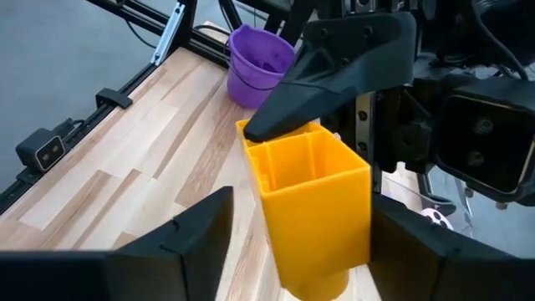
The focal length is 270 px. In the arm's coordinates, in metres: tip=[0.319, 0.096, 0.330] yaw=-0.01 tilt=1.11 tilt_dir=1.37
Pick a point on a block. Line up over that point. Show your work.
Block: at (313, 201)
Spot straight below the gripper: (294, 198)
Offset right in the image ~ -0.007 m (measured parallel to the ground, though from here the point appears right of the landing spot)
Offset up in the image ~ -0.016 m
Image right, in the arm's axes = (cos(yaw), sin(yaw)) = (cos(-0.01), sin(-0.01)) = (1.000, -0.010)
Image up, in the arm's axes = (-sin(yaw), cos(yaw)) = (0.010, 1.000)
Move = offset right * image right + offset up * image up = -0.007 * (1.000, -0.010) + (-0.016) * (0.010, 1.000) = (-0.007, -0.016) m
Goal = tip + move = (0.319, 0.096) + (-0.007, -0.016) = (0.312, 0.080) m
Length of the move = sqrt((-0.007)**2 + (-0.016)**2) = 0.017 m
Lined up to begin with (within 0.02 m)? 0.017 < 0.02, so yes
